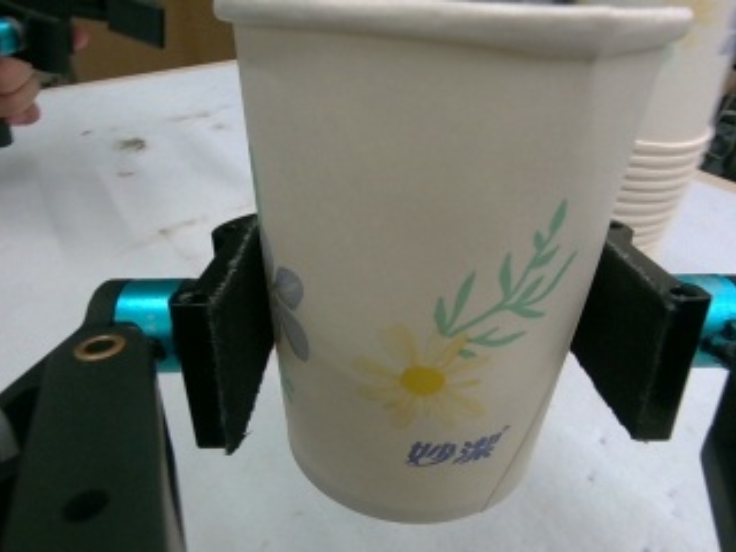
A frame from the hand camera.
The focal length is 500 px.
Say the depth of the single paper cup at (424, 256). No need to be exact.
Answer: 3 in
Where along the depth axis is the spot at pixel (601, 166), counting from the camera? No need to be exact.
Answer: 3 in
30 in — is the spot at pixel (233, 106) closer than that to the camera?
(1) Yes
(2) No
Answer: 1
How far off is the spot at pixel (403, 254) from whoever took this picture?
(1) 2 in
(2) 1 in
(3) 4 in
(4) 3 in
Answer: 4
Estimate the camera's range to the spot at pixel (426, 355).
(1) 6 in
(2) 3 in
Answer: 2
How far does the spot at pixel (208, 405) lie from the point of view of this shot?
(1) 3 in
(2) 2 in
(3) 13 in
(4) 6 in
Answer: 1
How far is the spot at pixel (458, 355) from me, looking through this camera? No need to be exact.
Answer: 3 in
